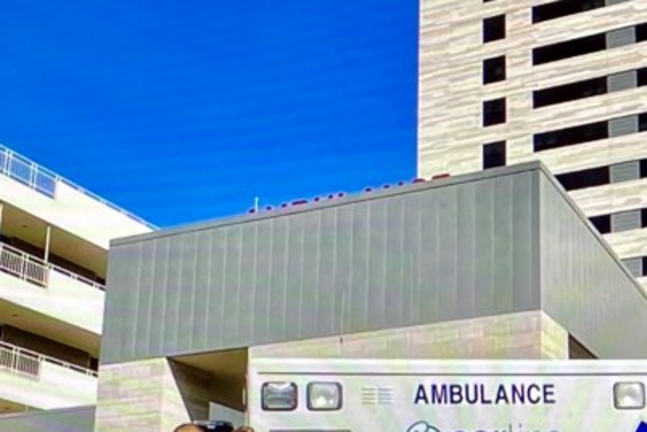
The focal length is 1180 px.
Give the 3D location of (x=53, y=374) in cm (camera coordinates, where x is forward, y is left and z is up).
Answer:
(3412, 768, -454)

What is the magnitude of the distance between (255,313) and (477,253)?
311 centimetres

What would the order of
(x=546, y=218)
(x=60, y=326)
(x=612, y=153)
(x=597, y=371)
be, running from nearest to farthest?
(x=597, y=371)
(x=546, y=218)
(x=60, y=326)
(x=612, y=153)

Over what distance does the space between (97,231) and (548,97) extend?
84.6 feet

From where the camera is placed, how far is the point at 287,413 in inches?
335

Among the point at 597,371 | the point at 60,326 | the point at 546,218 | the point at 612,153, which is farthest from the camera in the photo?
the point at 612,153

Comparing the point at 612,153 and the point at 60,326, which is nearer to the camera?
the point at 60,326

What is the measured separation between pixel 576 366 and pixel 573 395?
22 centimetres

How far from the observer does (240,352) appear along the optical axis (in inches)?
613

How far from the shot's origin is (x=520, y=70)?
5598cm

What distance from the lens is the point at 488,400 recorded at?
8736mm

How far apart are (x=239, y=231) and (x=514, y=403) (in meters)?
7.48

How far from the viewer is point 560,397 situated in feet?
28.5

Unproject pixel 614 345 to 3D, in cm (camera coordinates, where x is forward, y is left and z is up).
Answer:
(1653, -413, -183)

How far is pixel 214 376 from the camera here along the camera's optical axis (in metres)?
16.6

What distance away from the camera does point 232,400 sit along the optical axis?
17.4m

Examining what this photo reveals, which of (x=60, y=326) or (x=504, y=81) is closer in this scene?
(x=60, y=326)

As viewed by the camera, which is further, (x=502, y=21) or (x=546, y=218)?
(x=502, y=21)

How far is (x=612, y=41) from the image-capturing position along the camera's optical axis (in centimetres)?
5442

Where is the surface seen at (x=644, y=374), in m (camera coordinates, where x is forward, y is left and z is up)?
(8.70, -2.41, -1.19)

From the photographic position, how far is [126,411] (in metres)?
16.2

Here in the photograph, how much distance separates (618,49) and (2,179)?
3111 centimetres

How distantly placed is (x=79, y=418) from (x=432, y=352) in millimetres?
9771
